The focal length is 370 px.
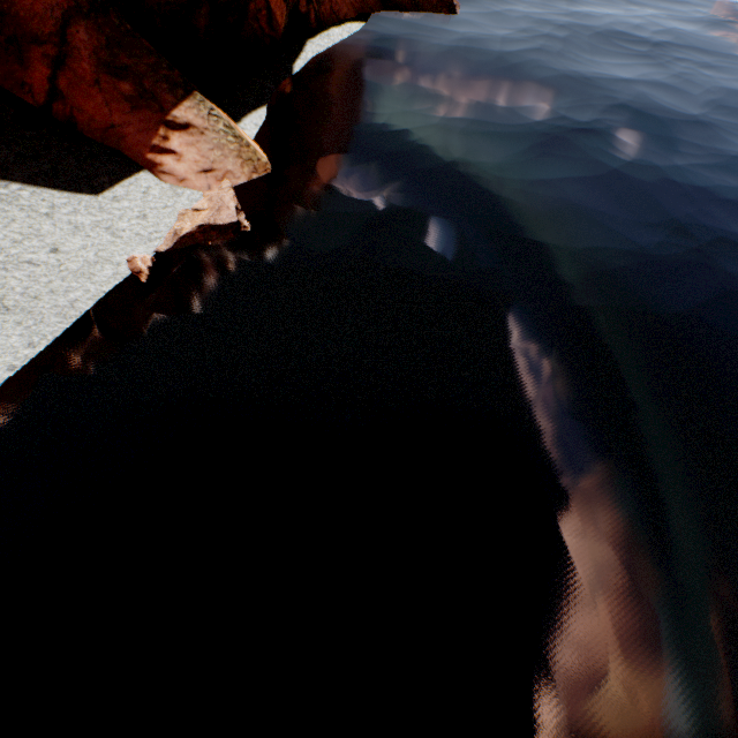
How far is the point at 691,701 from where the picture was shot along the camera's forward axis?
5895 mm

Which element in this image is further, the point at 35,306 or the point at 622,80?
the point at 622,80

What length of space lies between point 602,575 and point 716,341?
7804mm

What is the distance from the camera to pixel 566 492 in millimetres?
7566

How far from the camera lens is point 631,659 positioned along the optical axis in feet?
20.1

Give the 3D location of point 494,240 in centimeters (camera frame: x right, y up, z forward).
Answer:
(403, 414, 1188)

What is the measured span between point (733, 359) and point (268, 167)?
599 inches

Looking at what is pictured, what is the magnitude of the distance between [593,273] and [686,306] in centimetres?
274

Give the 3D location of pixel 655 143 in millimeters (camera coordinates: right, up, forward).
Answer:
(12850, 10109, 16547)

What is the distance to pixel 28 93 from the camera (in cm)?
1055

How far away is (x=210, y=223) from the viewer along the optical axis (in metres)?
10.6

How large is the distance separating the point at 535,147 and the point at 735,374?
37.6 ft

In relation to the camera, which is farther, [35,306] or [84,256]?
[84,256]

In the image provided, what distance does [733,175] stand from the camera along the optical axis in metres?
15.5

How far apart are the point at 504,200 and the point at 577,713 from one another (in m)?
13.7

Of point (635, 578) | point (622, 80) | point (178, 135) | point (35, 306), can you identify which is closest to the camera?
point (635, 578)

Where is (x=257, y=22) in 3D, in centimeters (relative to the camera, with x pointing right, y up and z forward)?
(-510, 1589, 1692)

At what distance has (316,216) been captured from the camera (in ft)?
38.7

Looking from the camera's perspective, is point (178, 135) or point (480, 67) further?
point (480, 67)

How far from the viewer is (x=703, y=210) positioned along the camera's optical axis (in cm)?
1380

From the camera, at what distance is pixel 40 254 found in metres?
9.20

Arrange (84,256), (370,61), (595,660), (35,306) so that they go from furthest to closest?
1. (370,61)
2. (84,256)
3. (35,306)
4. (595,660)

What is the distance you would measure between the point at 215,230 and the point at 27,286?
4.62m
